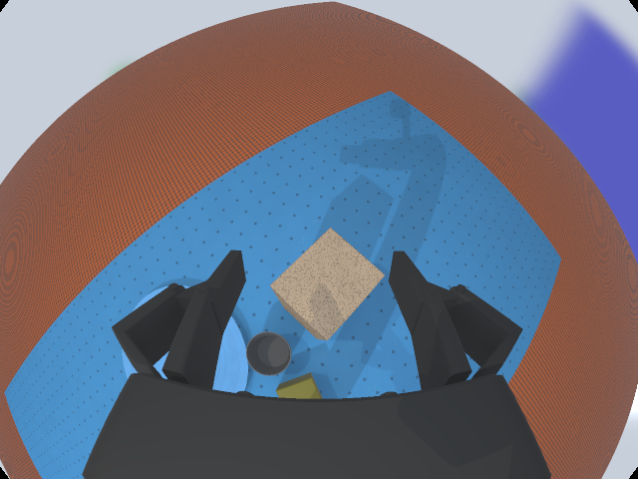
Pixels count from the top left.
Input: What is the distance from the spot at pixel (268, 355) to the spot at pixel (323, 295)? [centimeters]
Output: Roughly 19.8 centimeters
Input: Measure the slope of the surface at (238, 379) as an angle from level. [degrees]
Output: Roughly 14°
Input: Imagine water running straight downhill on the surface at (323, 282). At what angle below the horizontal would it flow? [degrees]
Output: Roughly 0°
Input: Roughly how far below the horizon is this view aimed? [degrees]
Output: Roughly 67°
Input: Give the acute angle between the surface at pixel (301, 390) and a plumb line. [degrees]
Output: Roughly 90°
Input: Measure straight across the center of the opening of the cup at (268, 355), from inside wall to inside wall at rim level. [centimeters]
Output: Roughly 5.9 centimeters
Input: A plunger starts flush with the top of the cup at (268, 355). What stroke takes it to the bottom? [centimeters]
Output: Roughly 5.4 centimeters
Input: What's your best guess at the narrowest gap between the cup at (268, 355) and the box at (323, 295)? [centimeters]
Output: Roughly 3.1 centimeters
